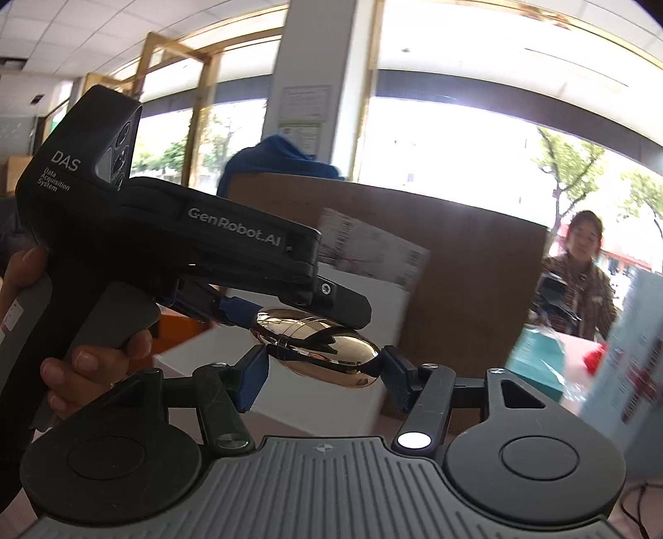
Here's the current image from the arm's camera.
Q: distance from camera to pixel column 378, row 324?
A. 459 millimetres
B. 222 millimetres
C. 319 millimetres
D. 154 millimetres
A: C
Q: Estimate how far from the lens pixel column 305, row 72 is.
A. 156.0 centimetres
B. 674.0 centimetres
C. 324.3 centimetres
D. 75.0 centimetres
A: A
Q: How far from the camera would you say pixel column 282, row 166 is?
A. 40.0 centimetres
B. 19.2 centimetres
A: A
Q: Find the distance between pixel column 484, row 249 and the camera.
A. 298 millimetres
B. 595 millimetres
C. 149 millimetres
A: A
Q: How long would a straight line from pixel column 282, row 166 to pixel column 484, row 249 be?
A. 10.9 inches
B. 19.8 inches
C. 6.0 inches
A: A
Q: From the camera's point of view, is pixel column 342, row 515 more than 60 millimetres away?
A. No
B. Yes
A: A
